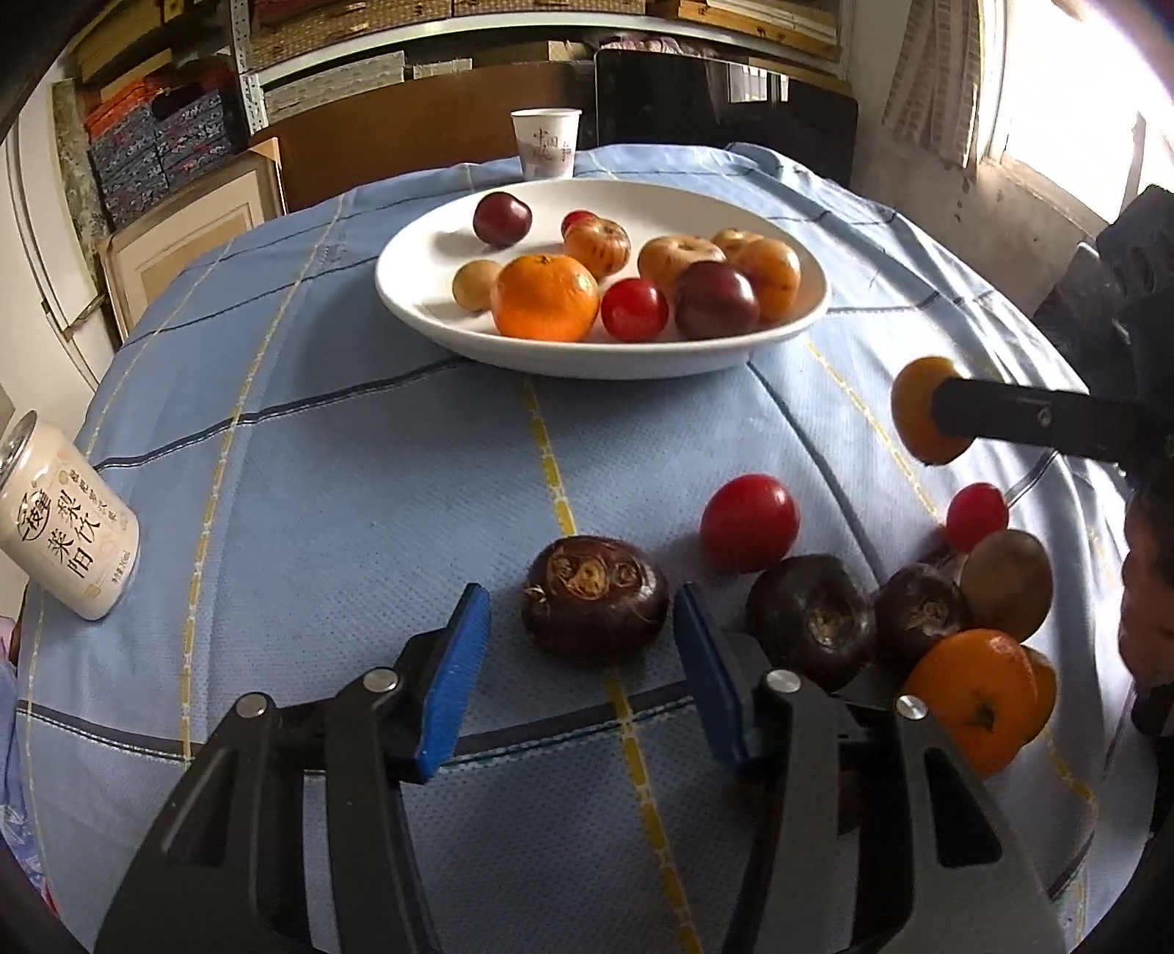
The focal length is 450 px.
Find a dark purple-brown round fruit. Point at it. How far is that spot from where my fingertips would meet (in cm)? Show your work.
Where the fingertips would meet: pixel (579, 601), depth ≈ 13.1 cm
Dark purple-brown round fruit: pixel (593, 597), depth ≈ 11.7 cm
Ahead = object depth − fingertip depth = 11.7 − 13.1 = -1.4 cm
Right of the fingertips ≈ 0.4 cm
Down from the fingertips ≈ -0.5 cm
Total distance = √(ahead² + right² + down²) = √((-1.4)² + 0.4² + (-0.5)²) = 1.5 cm
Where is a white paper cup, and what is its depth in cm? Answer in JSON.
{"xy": [548, 133], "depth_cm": 35.1}
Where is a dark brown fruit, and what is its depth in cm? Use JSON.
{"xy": [808, 617], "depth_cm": 11.2}
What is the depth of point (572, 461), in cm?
17.1
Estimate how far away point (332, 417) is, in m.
0.19
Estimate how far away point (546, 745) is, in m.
0.11
